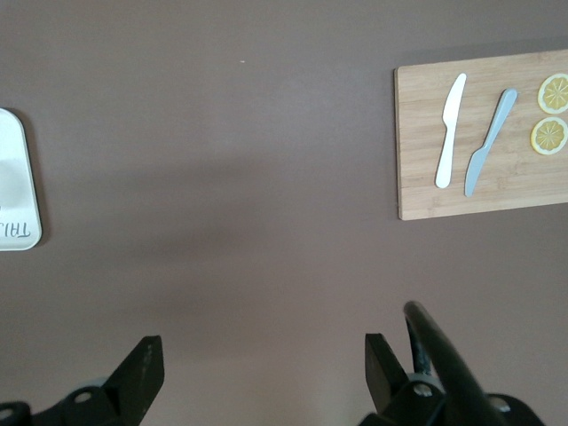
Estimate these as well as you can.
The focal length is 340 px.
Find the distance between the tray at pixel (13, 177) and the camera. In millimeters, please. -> 529 mm
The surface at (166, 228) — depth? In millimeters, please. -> 559 mm
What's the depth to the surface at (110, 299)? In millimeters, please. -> 582 mm
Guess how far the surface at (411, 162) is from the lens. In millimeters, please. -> 539 mm
